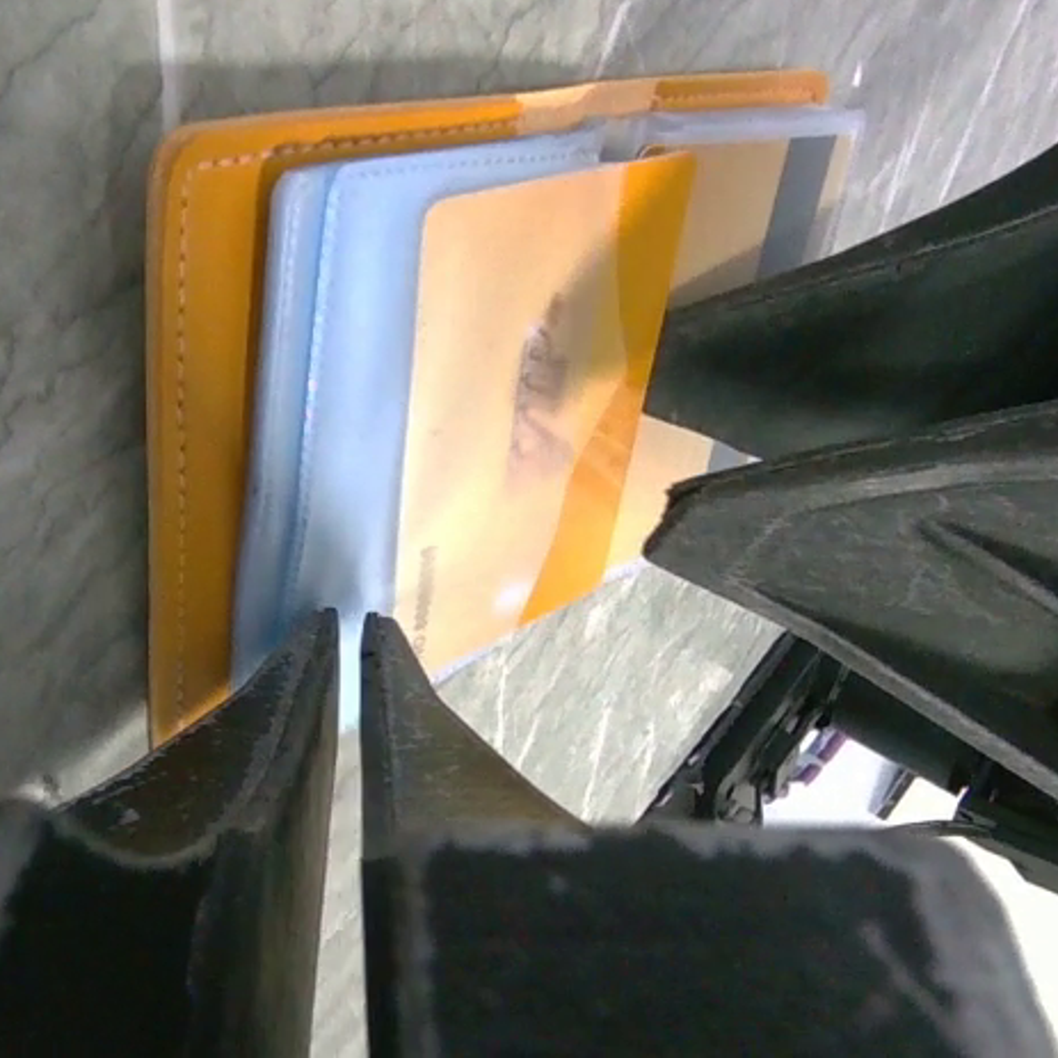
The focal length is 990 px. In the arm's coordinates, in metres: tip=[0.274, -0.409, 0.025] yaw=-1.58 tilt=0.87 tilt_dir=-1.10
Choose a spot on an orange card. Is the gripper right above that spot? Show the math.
Orange card: pixel (519, 396)
Going straight down, the gripper lands at: (340, 627)
Offset right in the image ≈ 0.035 m
Offset up in the image ≈ 0.029 m
Image right, in the arm's axes = (cos(yaw), sin(yaw)) = (cos(-1.58), sin(-1.58)) = (-0.009, -1.000)
Image up, in the arm's axes = (-sin(yaw), cos(yaw)) = (1.000, -0.009)
Move = offset right × image right + offset up × image up = 0.035 × (-0.009, -1.000) + 0.029 × (1.000, -0.009) = (0.029, -0.035) m
New position = tip + move = (0.274, -0.409) + (0.029, -0.035) = (0.303, -0.444) m
Length of the move = √(0.029² + (-0.035)²) = 0.045 m
Lined up (within 0.02 m)? 0.045 ≥ 0.02, so no
